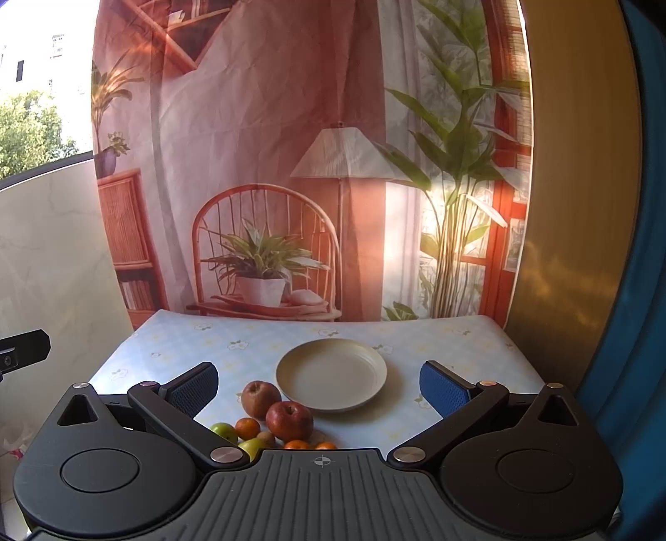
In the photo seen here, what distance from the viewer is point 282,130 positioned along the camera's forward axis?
0.65m

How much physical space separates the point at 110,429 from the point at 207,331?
69.0cm

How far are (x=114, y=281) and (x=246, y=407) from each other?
0.93 m

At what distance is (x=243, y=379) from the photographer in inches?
21.80

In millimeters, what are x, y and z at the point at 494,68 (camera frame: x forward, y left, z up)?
(516, -421, 540)

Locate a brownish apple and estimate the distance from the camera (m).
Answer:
(260, 398), 0.442 m

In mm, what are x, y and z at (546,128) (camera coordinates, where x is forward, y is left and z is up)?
(535, -560, 403)

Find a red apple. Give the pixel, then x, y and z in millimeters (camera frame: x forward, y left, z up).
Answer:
(289,420), at (398, 41, -176)

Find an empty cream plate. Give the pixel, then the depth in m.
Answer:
(332, 373), 0.559 m

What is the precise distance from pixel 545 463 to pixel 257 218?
76.6cm

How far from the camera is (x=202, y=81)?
0.60 metres

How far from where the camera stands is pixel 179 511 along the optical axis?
0.130ft

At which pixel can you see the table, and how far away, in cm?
(479,346), 60.3 cm

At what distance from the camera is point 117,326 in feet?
3.56

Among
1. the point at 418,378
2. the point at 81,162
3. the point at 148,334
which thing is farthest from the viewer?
the point at 81,162

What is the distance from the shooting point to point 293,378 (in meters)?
0.55

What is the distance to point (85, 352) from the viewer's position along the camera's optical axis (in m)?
0.99

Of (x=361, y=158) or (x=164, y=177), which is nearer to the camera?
(x=361, y=158)

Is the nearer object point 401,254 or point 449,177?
point 449,177

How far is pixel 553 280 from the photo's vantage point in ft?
2.17

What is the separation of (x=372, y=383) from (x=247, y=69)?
734 millimetres
